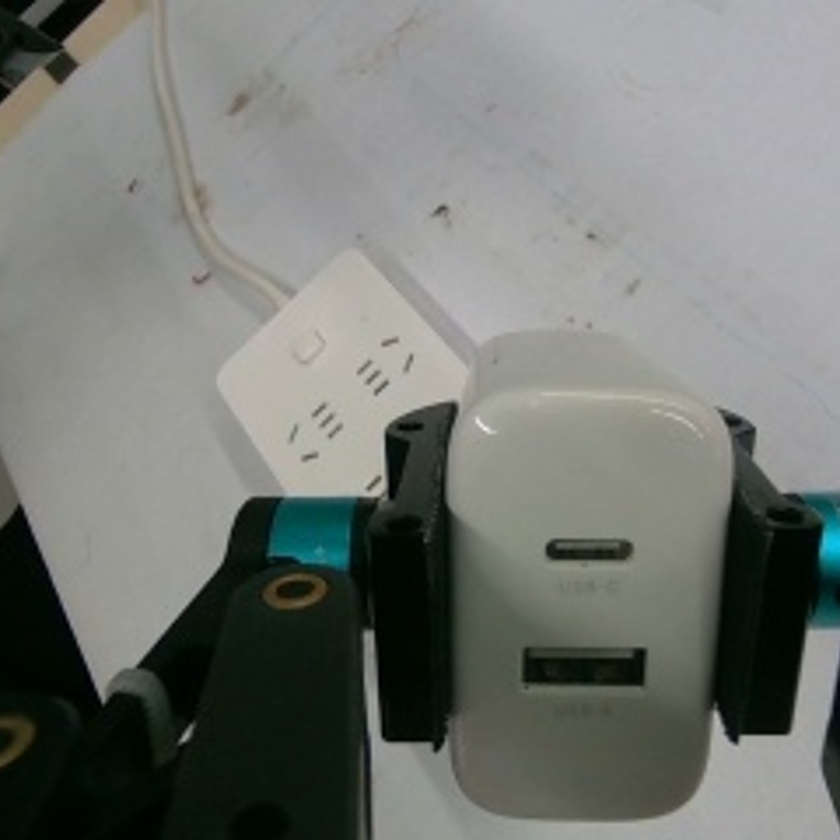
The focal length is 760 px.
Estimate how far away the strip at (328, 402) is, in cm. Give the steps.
True size ≈ 8.6 cm
Endpoints: (266, 462), (421, 315)
Size in the image = √((421 − 266)² + (462 − 315)²) = 214 px
Distance from the camera = focal length × true size / size in the image = 760 × 8.6 / 214 = 30.5 cm
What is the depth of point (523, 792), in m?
0.091
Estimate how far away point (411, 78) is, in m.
0.388
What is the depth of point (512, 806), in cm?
9.1
